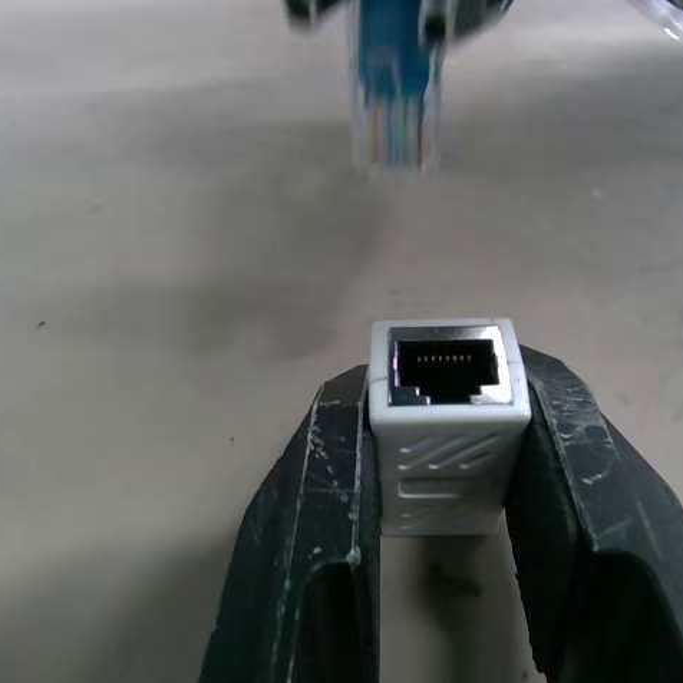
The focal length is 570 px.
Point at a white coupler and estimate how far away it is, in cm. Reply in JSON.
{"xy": [442, 419], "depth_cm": 7.3}
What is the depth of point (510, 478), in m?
0.080
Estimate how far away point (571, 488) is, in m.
0.062
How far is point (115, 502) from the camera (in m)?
0.096
